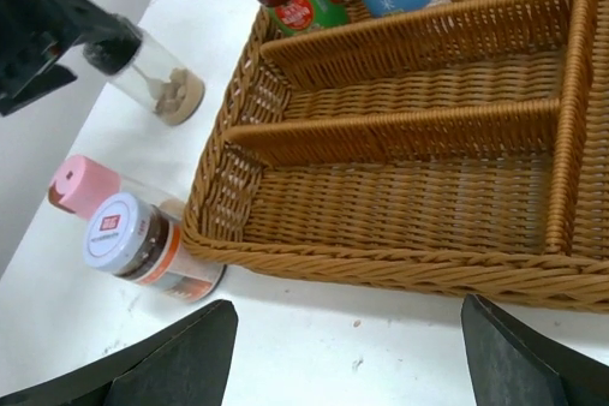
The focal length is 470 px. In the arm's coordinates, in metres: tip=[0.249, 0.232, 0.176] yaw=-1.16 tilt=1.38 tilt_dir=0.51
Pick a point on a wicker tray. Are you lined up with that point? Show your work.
Wicker tray: at (470, 219)
Going straight down, the gripper lands at: (483, 389)
Gap right in the image ≈ 0.007 m (as if seen from straight overhead; perspective puts the point's pixel left of the landing spot)
Gap up in the image ≈ 0.107 m
Image right, in the arm's axes = (cos(yaw), sin(yaw)) = (cos(-1.16), sin(-1.16)) = (0.399, -0.917)
Image up, in the arm's axes = (-sin(yaw), cos(yaw)) = (0.917, 0.399)
Move = gap right · image right + gap up · image up = 0.007 · (0.399, -0.917) + 0.107 · (0.917, 0.399) = (0.101, 0.036) m
Goal = tip + move = (0.249, 0.232) + (0.101, 0.036) = (0.350, 0.268) m
Distance to move = √(0.101² + 0.036²) = 0.107 m
Lined up (within 0.02 m)? 0.107 ≥ 0.02, so no
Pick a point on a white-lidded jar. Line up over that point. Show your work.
White-lidded jar: at (133, 243)
Going straight down, the gripper lands at: (483, 389)
Gap right in the image ≈ -0.211 m
Gap up in the image ≈ 0.107 m
Image right, in the arm's axes = (cos(yaw), sin(yaw)) = (cos(-1.16), sin(-1.16)) = (0.399, -0.917)
Image up, in the arm's axes = (-sin(yaw), cos(yaw)) = (0.917, 0.399)
Move = gap right · image right + gap up · image up = -0.211 · (0.399, -0.917) + 0.107 · (0.917, 0.399) = (0.014, 0.236) m
Goal = tip + move = (0.249, 0.232) + (0.014, 0.236) = (0.263, 0.468) m
Distance to move = √(0.014² + 0.236²) = 0.236 m
Lined up to begin with (within 0.02 m)? 0.236 ≥ 0.02, so no
